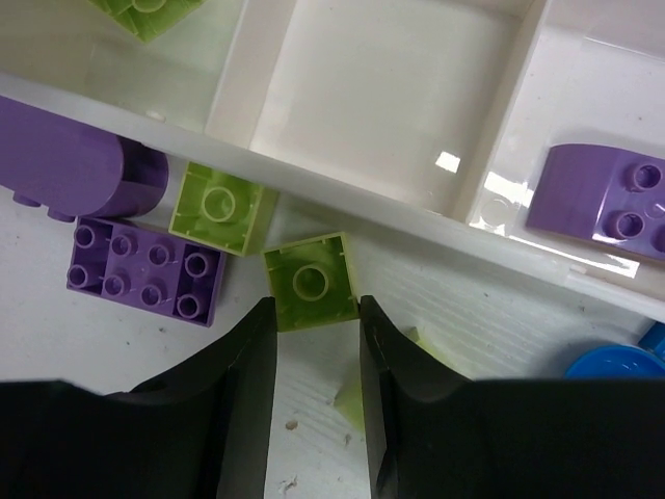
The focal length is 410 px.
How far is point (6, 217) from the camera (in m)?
0.187
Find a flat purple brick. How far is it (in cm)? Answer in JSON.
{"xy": [145, 270], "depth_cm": 16.0}
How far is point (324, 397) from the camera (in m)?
0.174
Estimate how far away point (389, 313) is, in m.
0.168
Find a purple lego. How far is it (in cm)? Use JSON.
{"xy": [613, 203], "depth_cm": 13.4}
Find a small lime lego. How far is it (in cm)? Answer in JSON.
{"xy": [309, 279], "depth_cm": 14.9}
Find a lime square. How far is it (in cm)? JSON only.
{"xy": [221, 208], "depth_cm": 15.4}
